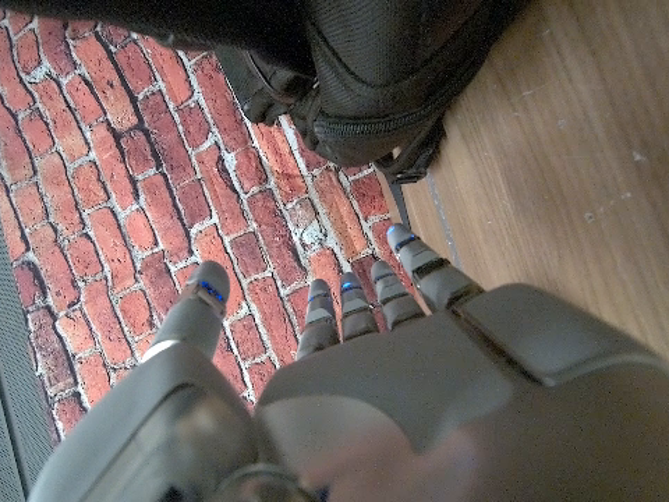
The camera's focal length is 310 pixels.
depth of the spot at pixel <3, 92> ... 65.5cm
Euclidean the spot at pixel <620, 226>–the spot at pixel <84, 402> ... 87.3cm
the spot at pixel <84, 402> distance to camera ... 62.2cm
